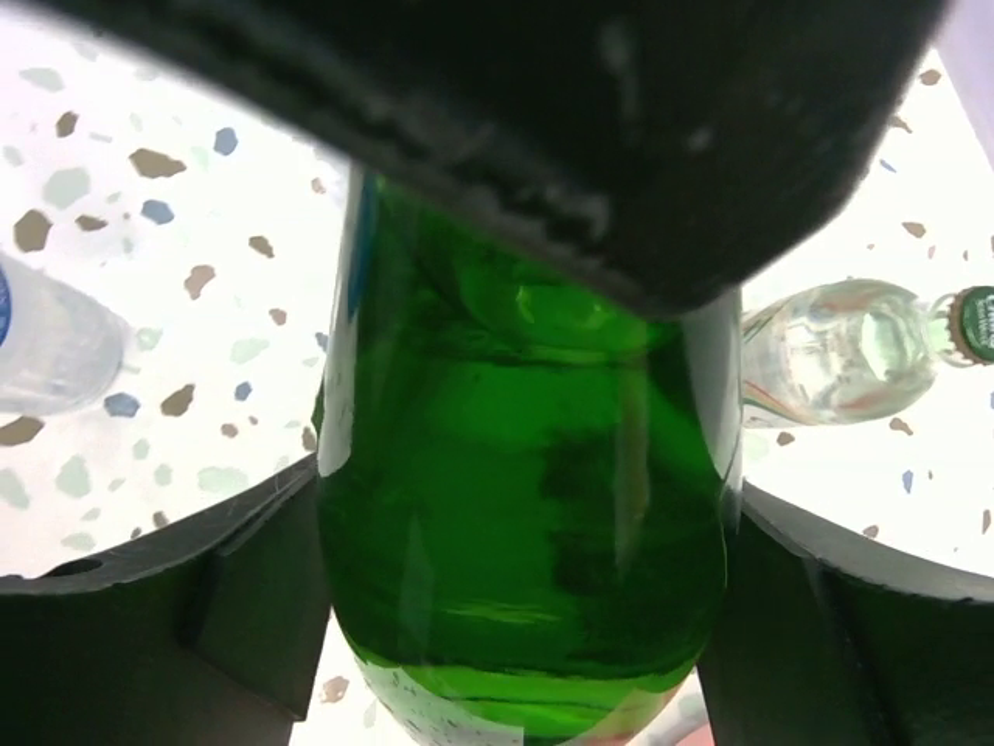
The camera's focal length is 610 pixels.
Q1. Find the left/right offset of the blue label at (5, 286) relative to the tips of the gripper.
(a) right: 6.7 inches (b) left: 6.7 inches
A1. b

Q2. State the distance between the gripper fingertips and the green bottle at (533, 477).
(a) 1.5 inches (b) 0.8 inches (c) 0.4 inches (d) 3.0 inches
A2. d

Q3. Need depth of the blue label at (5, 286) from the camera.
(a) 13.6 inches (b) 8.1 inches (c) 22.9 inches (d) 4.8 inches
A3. b

